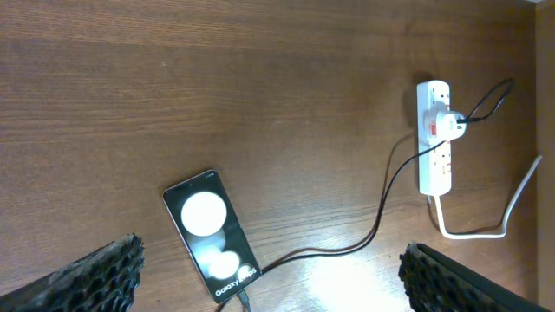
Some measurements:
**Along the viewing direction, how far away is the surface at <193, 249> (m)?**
Depth: 0.348 meters.

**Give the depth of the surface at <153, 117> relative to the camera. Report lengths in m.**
I'd estimate 0.332 meters.

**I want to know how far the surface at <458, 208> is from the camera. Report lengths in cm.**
Approximately 57.6 centimeters.

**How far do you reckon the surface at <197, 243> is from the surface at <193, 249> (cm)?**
Somewhere around 0.8 centimeters.

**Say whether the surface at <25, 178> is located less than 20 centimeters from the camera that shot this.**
no

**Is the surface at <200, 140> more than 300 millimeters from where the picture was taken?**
yes

